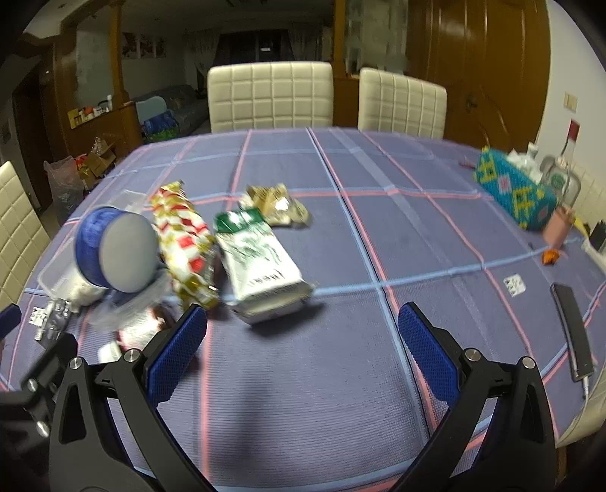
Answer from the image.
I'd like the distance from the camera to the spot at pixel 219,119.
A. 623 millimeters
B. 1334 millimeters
A
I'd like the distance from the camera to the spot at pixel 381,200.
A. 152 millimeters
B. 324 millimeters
B
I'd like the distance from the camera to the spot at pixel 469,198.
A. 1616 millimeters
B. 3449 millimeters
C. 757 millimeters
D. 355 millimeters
D
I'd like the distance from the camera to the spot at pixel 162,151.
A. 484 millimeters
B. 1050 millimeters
A
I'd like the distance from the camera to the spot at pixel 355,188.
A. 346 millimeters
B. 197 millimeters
A
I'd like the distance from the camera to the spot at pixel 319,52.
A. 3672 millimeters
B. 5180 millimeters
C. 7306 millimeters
A
